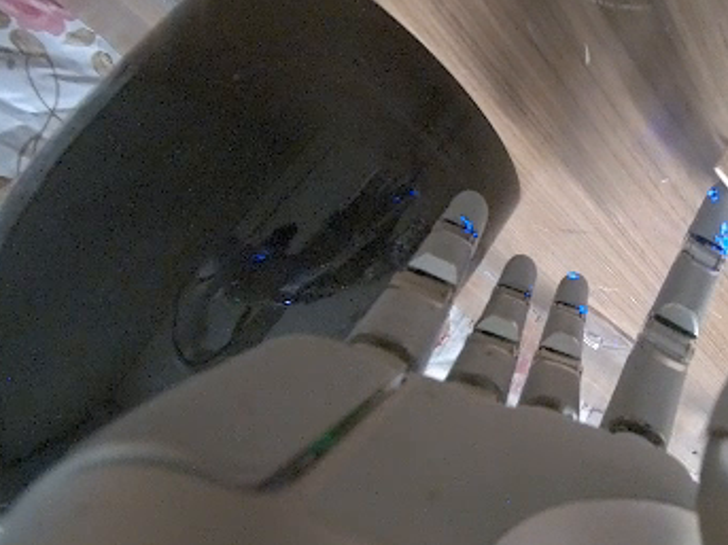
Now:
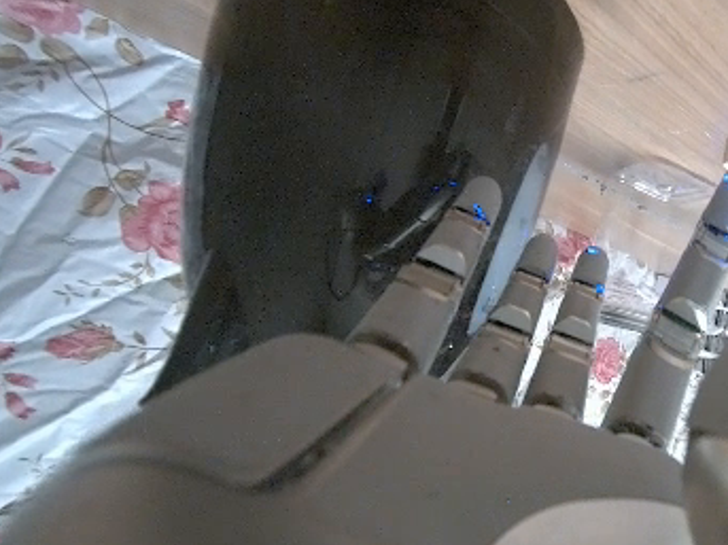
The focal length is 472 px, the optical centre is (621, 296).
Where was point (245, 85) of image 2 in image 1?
[120, 126]
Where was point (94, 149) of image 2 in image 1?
[16, 140]
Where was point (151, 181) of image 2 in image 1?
hidden
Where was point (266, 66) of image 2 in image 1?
[151, 115]
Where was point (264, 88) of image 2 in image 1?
[139, 133]
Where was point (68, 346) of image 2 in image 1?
out of view
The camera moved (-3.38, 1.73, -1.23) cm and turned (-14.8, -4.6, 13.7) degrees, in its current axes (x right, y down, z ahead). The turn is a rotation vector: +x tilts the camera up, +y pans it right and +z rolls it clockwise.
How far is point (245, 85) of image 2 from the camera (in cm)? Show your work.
Same point in image 1: (120, 126)
Lens distortion: small, but non-square pixels can throw off triangulation
Depth: about 17.5 cm
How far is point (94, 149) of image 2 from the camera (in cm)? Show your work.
Same point in image 1: (16, 140)
Lens distortion: small, but non-square pixels can throw off triangulation
Depth: about 42.8 cm
